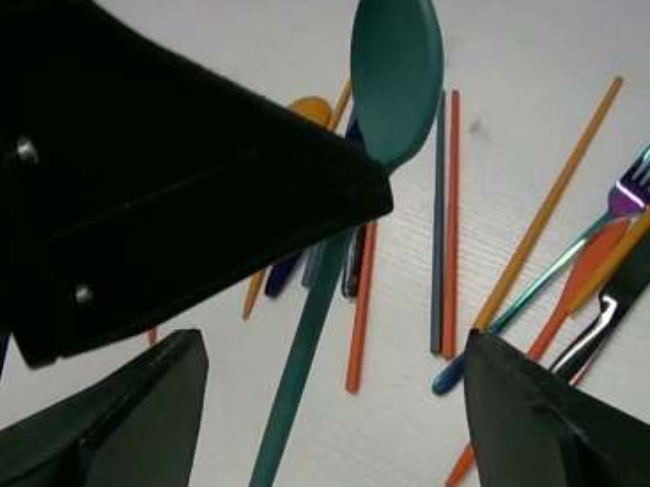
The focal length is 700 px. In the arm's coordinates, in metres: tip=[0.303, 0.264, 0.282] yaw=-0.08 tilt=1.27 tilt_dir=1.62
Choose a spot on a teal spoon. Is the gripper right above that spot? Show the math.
Teal spoon: pixel (394, 48)
Going straight down, the gripper lands at: (532, 462)
Error right in the picture ~ 0.020 m (measured parallel to the ground, though from here the point appears left of the landing spot)
Error up in the picture ~ 0.065 m
Picture right, in the arm's axes = (cos(yaw), sin(yaw)) = (cos(-0.08), sin(-0.08)) = (0.997, -0.080)
Picture up, in the arm's axes = (-sin(yaw), cos(yaw)) = (0.080, 0.997)
Move = error right * picture right + error up * picture up = 0.020 * (0.997, -0.080) + 0.065 * (0.080, 0.997) = (0.025, 0.063) m
New position = tip + move = (0.303, 0.264) + (0.025, 0.063) = (0.328, 0.327) m
Distance to move = sqrt(0.025**2 + 0.063**2) = 0.068 m
Lined up (within 0.02 m)? 0.068 >= 0.02, so no
